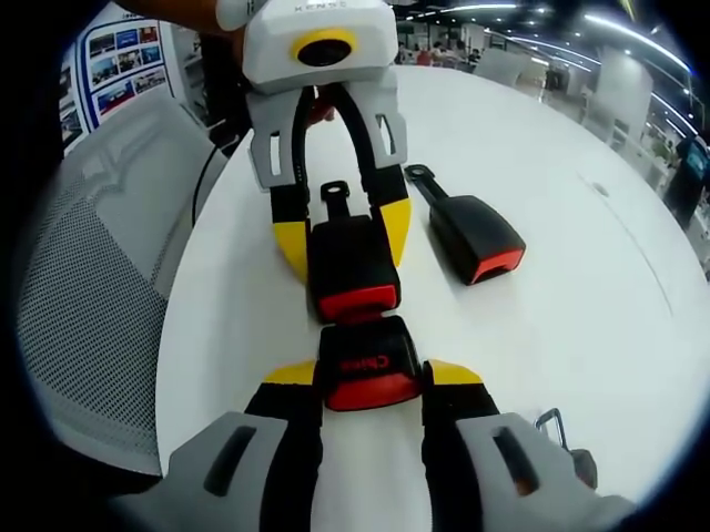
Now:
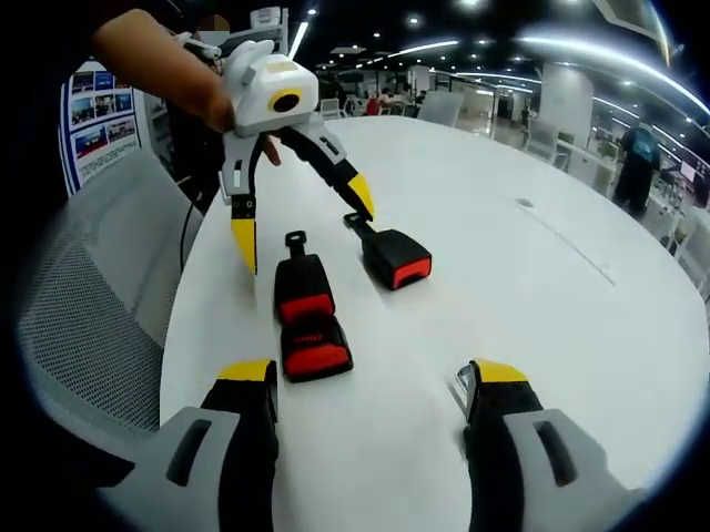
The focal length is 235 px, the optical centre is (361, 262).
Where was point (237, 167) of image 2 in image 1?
moved
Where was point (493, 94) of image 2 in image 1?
[548, 65]
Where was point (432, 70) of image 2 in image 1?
[487, 30]
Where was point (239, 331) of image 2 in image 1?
[254, 320]
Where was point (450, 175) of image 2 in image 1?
[522, 139]
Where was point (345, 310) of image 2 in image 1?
[404, 306]
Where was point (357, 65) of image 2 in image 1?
[408, 17]
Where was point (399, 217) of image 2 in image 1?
[473, 179]
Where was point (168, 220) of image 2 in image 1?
[184, 167]
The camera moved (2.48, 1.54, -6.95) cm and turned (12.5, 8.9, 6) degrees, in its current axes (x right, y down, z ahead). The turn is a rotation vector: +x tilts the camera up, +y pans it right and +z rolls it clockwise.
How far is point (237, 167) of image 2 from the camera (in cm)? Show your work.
In image 1: it moved, so can't triangulate
Depth by eye ~ 17.8 cm
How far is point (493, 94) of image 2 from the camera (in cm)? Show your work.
In image 1: (548, 65)
Lens distortion: too large to triangulate
Depth by eye ~ 377.6 cm
